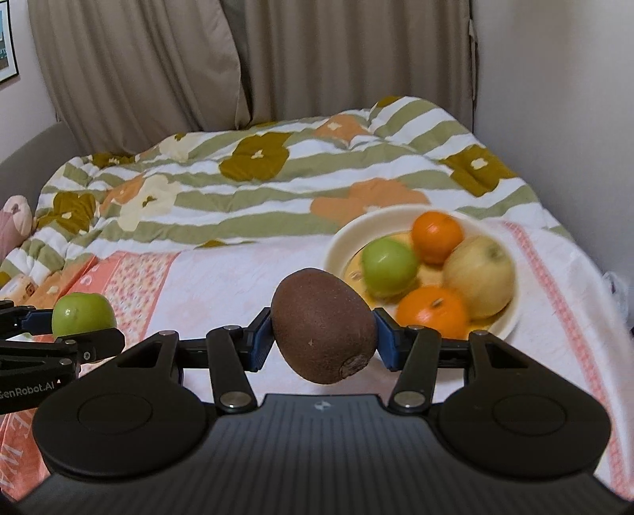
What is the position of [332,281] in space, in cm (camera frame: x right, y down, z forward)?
(0.5, 1.7, 13.6)

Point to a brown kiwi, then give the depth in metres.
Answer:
(323,327), 0.114 metres

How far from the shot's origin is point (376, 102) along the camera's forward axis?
111.6 cm

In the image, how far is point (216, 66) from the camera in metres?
0.942

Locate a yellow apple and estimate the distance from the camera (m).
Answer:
[480, 277], 0.215 m

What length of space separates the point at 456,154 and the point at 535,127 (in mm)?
347

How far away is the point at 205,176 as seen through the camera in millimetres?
905

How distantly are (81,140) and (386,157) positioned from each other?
161.6cm

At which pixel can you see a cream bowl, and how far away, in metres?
(337, 246), 0.303 metres

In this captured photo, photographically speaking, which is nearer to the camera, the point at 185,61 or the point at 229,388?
the point at 229,388

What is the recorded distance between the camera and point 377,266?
0.833 ft

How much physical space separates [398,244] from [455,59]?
1.240 metres

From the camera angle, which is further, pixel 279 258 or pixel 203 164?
pixel 203 164

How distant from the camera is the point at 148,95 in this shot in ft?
3.525

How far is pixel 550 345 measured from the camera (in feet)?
0.684

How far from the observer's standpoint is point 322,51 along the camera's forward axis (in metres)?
1.060

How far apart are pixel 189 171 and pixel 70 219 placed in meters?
0.515

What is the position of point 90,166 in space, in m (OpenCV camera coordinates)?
(-1.079, -0.372, 1.038)

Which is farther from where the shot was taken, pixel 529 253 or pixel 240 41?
pixel 240 41

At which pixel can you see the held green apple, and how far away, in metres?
[81,315], 0.138 metres

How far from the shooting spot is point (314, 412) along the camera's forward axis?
0.055 metres
